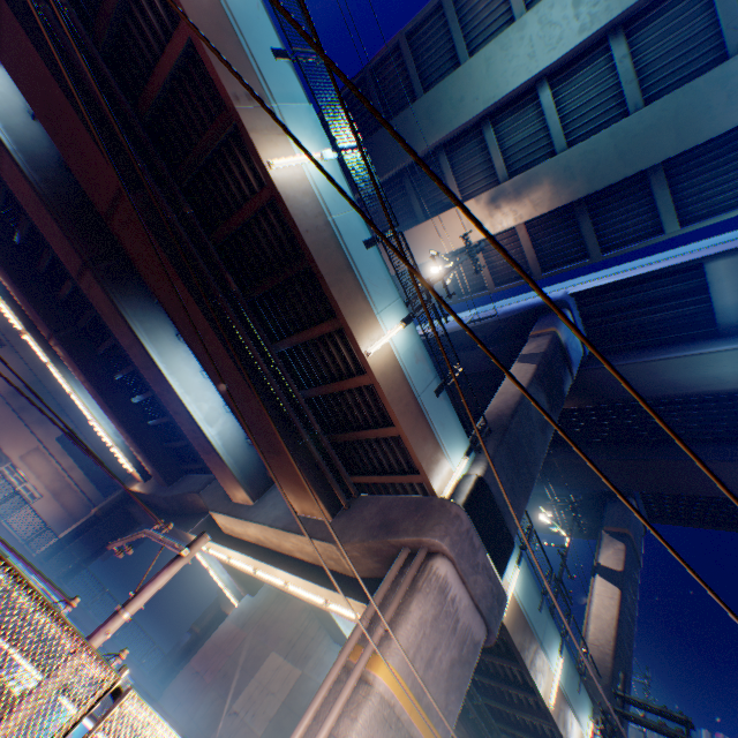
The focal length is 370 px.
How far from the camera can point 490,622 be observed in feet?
34.4

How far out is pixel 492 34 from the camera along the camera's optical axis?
1689cm

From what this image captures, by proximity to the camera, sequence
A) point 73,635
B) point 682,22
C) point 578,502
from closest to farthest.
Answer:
1. point 73,635
2. point 682,22
3. point 578,502

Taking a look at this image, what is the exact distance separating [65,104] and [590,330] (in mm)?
24871

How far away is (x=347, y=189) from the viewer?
10.3m

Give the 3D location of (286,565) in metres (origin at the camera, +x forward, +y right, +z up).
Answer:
(13.72, -3.07, -7.31)

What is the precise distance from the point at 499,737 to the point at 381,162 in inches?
1145

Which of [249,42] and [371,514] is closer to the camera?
[249,42]

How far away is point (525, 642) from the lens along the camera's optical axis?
1329 centimetres

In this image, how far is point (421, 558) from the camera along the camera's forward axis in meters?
9.66

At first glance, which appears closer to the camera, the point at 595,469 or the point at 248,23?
the point at 595,469

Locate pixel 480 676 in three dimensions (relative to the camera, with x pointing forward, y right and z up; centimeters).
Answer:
(1520, 458, -1266)

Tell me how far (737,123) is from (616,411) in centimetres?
1567

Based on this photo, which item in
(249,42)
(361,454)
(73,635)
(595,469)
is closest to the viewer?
(595,469)

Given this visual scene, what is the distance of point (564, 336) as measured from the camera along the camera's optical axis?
1967 centimetres

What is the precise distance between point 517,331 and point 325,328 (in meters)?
16.2

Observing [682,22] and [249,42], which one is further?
[682,22]

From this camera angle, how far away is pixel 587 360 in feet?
73.6

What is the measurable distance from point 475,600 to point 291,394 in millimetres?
7995

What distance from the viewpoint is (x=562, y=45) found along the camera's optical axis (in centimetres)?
1464

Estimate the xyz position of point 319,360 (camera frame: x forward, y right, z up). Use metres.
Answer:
(11.23, -1.49, 0.26)

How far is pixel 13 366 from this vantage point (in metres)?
35.2

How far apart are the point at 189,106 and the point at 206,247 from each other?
3328 millimetres
